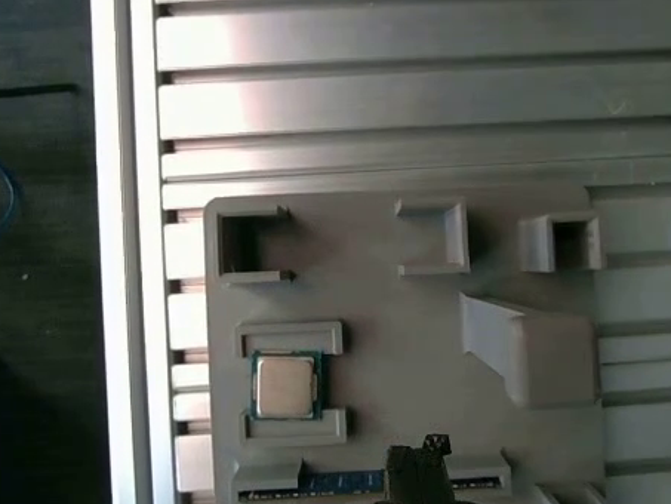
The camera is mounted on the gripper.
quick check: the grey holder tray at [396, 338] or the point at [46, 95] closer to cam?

grey holder tray at [396, 338]

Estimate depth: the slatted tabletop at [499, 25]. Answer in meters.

0.334

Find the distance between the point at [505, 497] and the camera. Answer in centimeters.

32.4

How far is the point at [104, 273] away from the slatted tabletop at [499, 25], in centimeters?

27.0

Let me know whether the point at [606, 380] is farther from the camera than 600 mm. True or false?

False.

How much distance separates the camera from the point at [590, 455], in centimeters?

32.3

